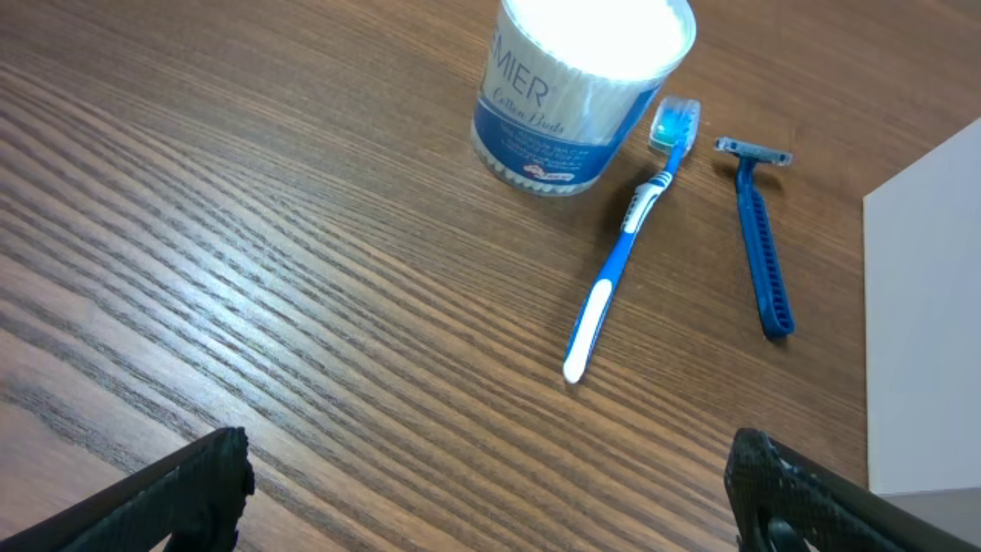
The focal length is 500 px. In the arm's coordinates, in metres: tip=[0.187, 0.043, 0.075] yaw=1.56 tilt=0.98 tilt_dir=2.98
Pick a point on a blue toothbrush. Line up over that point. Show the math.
Blue toothbrush: at (676, 117)
Spot straight below the gripper: (431, 496)
Gap right in the image ≈ 0.126 m
Gap up in the image ≈ 0.200 m
Image right, in the arm's axes = (cos(yaw), sin(yaw)) = (cos(1.56), sin(1.56)) = (0.011, 1.000)
Image up, in the arm's axes = (-sin(yaw), cos(yaw)) = (-1.000, 0.011)
Move = gap right * image right + gap up * image up = 0.126 * (0.011, 1.000) + 0.200 * (-1.000, 0.011) = (-0.199, 0.128) m
Goal = tip + move = (0.187, 0.043) + (-0.199, 0.128) = (-0.012, 0.171) m
Length of the move = sqrt((-0.199)^2 + 0.128^2) = 0.237 m
Lined up before the move (within 0.02 m)? 0.237 >= 0.02, so no
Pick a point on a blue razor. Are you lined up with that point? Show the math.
Blue razor: at (754, 154)
Spot straight below the gripper: (431, 496)
Gap right in the image ≈ 0.165 m
Gap up in the image ≈ 0.176 m
Image right, in the arm's axes = (cos(yaw), sin(yaw)) = (cos(1.56), sin(1.56)) = (0.011, 1.000)
Image up, in the arm's axes = (-sin(yaw), cos(yaw)) = (-1.000, 0.011)
Move = gap right * image right + gap up * image up = 0.165 * (0.011, 1.000) + 0.176 * (-1.000, 0.011) = (-0.174, 0.167) m
Goal = tip + move = (0.187, 0.043) + (-0.174, 0.167) = (0.013, 0.210) m
Length of the move = sqrt((-0.174)^2 + 0.167^2) = 0.241 m
Lined up (within 0.02 m)? 0.241 >= 0.02, so no
